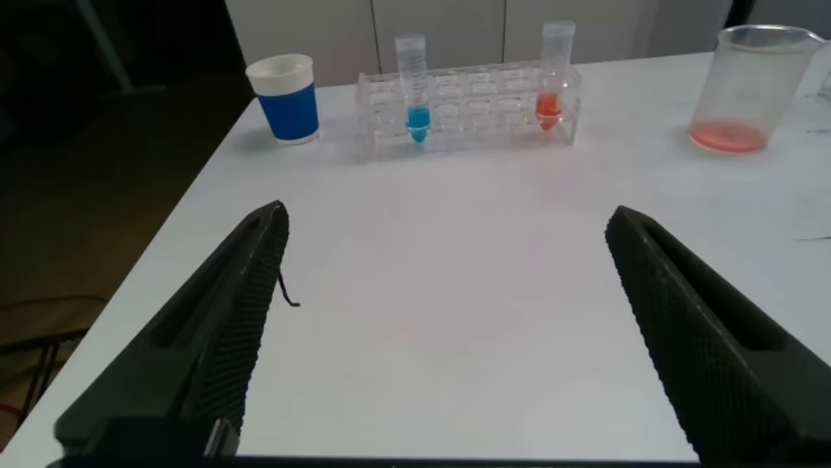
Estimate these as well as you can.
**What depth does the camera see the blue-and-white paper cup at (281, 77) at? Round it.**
Around 47 centimeters

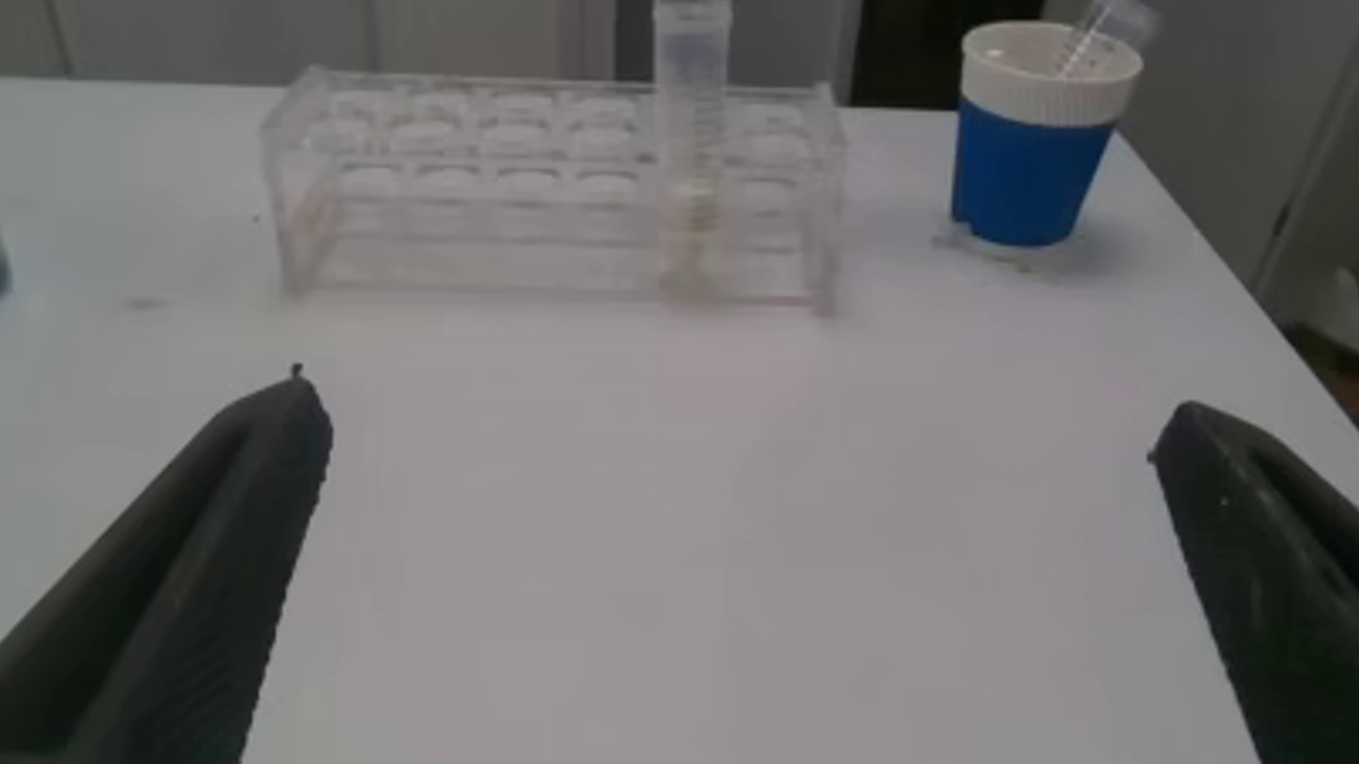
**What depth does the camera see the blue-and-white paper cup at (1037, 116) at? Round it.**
Around 47 centimeters

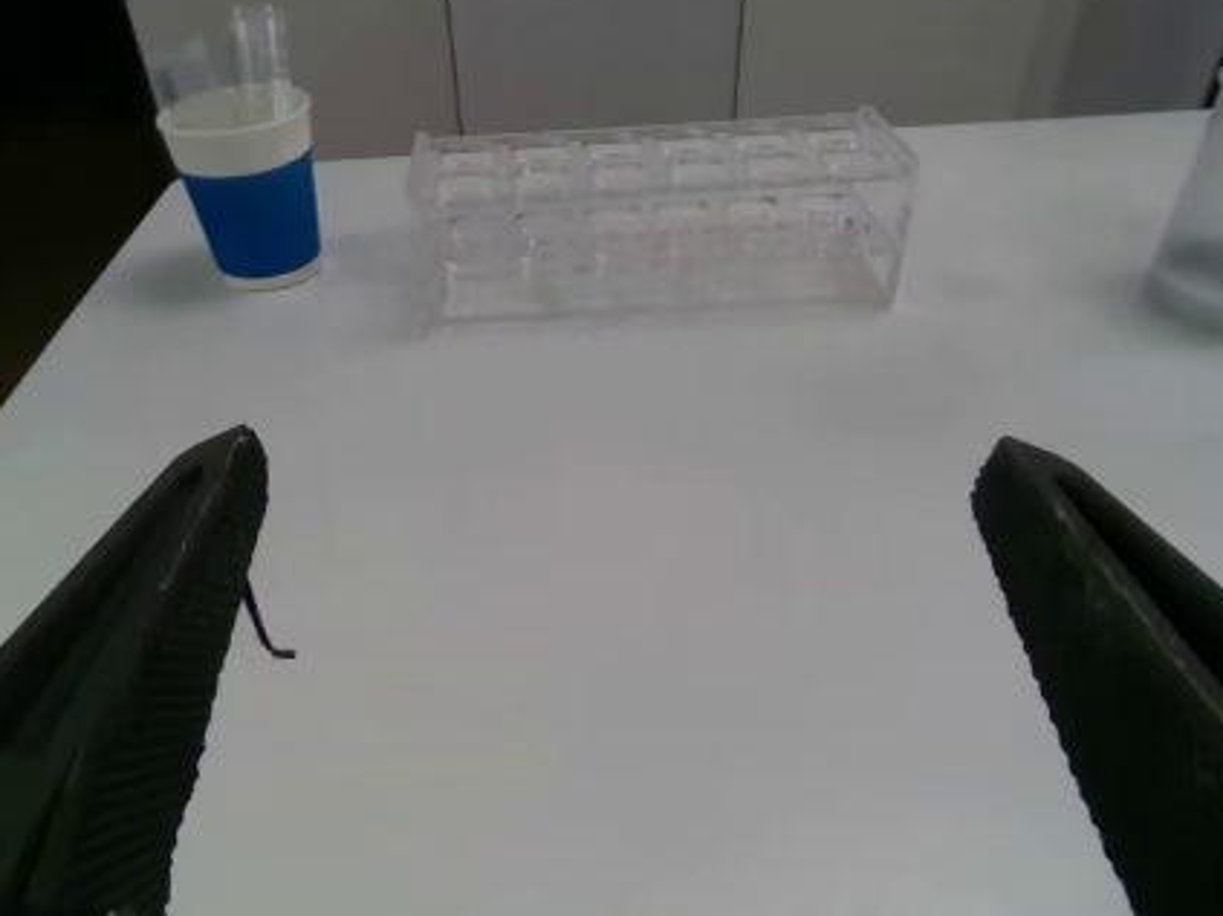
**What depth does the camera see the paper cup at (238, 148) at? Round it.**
Around 47 centimeters

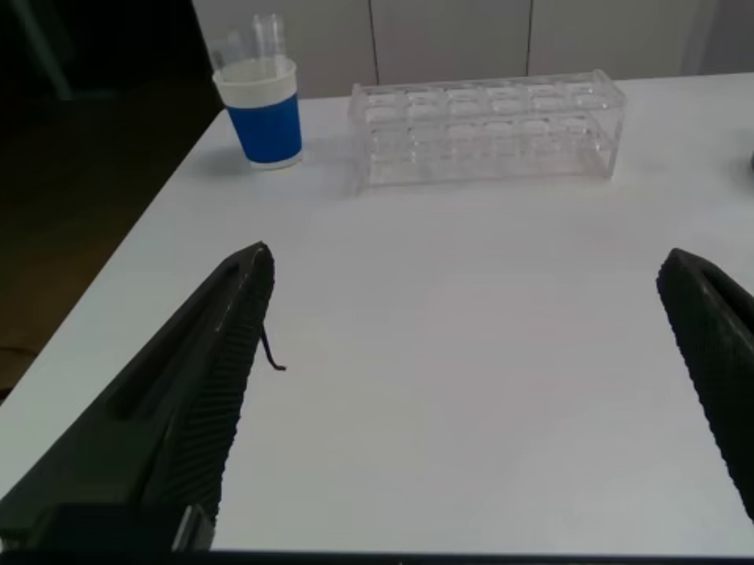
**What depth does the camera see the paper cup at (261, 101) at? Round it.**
Around 47 centimeters

